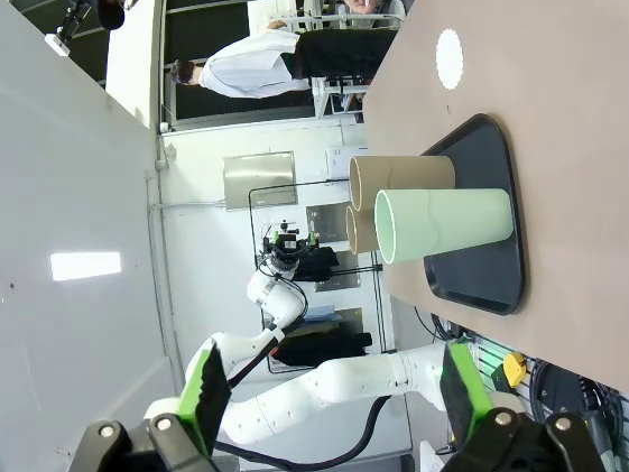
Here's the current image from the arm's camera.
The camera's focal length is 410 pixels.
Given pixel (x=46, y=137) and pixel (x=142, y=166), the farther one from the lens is pixel (x=142, y=166).
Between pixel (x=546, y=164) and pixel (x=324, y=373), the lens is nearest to pixel (x=546, y=164).
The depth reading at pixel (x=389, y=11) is 2.96 m.
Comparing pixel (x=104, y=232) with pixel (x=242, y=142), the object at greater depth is pixel (x=242, y=142).
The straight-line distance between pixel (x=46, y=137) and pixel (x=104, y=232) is 0.98 m.
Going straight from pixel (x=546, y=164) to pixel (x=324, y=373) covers 0.70 m.
